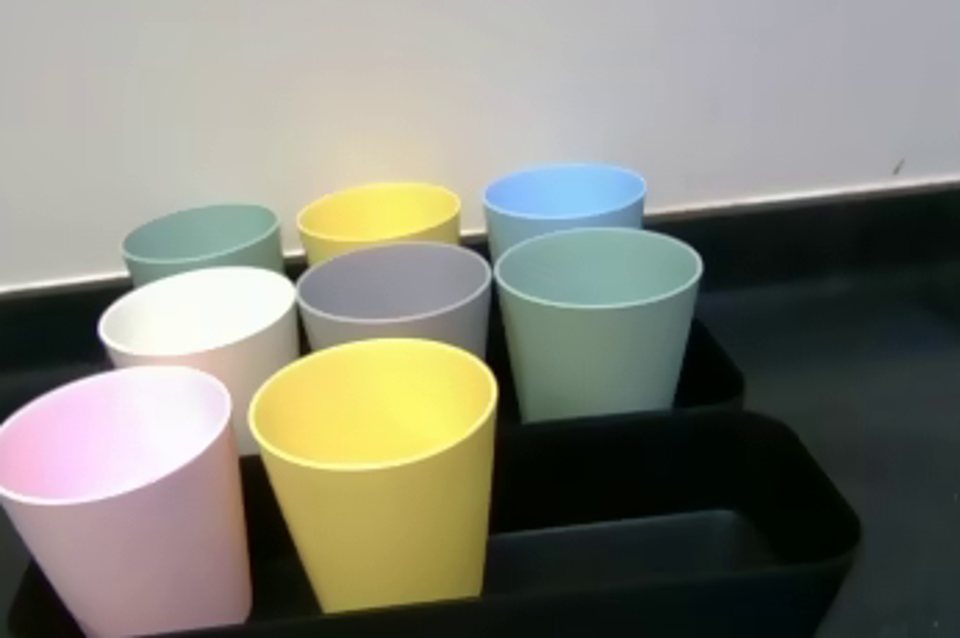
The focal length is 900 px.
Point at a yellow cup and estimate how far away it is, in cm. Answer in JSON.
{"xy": [375, 411], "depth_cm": 30.2}
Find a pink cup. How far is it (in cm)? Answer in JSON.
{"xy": [109, 459], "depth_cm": 29.8}
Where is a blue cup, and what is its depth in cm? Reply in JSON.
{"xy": [592, 190], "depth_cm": 41.3}
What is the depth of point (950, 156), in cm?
47.8
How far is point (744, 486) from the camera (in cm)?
33.3
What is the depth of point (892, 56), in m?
0.449
